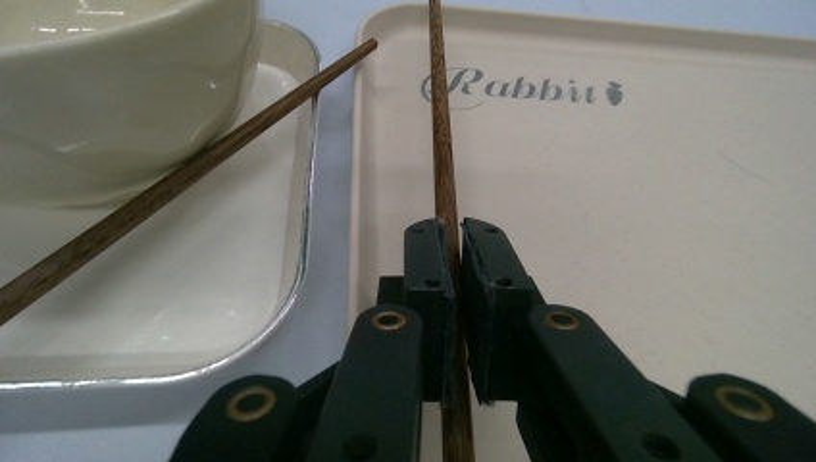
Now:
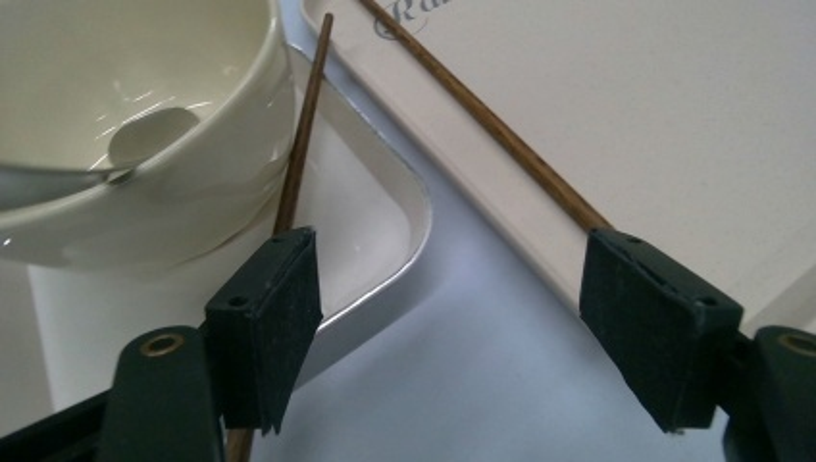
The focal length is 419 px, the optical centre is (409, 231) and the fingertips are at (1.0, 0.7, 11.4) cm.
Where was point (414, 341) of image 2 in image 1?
out of view
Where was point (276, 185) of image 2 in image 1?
[143, 182]
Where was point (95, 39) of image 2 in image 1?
out of view
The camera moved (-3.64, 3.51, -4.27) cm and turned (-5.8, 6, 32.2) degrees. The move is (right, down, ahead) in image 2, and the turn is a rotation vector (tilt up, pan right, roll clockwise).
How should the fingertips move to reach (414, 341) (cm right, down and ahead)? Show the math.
Match in image 1: out of view, so can't triangulate
Depth: about 13.7 cm
Right of the camera = (x - centre x) * depth / focal length = (414 - 409) * 13.7 / 419 = 0.2 cm
Down from the camera = (y - centre y) * depth / focal length = (341 - 231) * 13.7 / 419 = 3.6 cm
Offset = (right, down, depth) - fingertips = (0.2, 3.6, 13.7) - (1.0, 0.7, 11.4) = (-0.8, 2.9, 2.3) cm
Between the fingers? no
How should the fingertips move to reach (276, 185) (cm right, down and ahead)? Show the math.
Match in image 1: (143, 182)
Lens distortion: small
With the camera's turn undone = (143, 182) rotated by (5.8, -6, -32.2) degrees = (84, 310)
Parallax in x = 84 - 276 = -192 px
Pixels from centre = 84 - 409 = -325 px
Depth = (focal length * move right - pixels from centre * move ahead) / parallax = (419 * (-3.64) - (-325) * (-4.27)) / (-192) = (-1525.16 - 1387.75) / (-192) = -2912.91 / (-192) = 15.2 cm
Right of the camera = (x - centre x) * depth / focal length = (276 - 409) * 15.2 / 419 = -4.8 cm
Down from the camera = (y - centre y) * depth / focal length = (185 - 231) * 15.2 / 419 = -1.7 cm
Offset = (right, down, depth) - fingertips = (-4.8, -1.7, 15.2) - (1.0, 0.7, 11.4) = (-5.8, -2.4, 3.8) cm
Between the fingers? no
